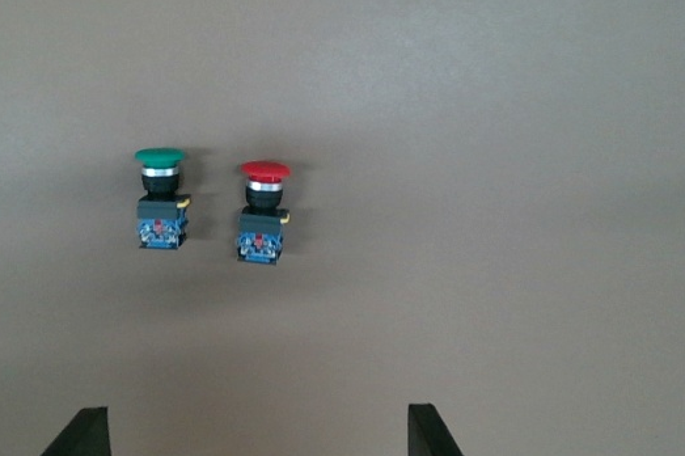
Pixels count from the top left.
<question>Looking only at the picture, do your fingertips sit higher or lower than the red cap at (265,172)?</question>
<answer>Lower</answer>
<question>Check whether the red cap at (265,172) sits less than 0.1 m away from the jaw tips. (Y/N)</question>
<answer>N</answer>
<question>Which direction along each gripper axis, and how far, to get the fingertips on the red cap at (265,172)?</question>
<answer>0.8 cm left, 7.7 cm up and 23.4 cm forward</answer>
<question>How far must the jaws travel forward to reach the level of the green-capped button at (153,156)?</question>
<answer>24.0 cm</answer>
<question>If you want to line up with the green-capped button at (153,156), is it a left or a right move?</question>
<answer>Left</answer>
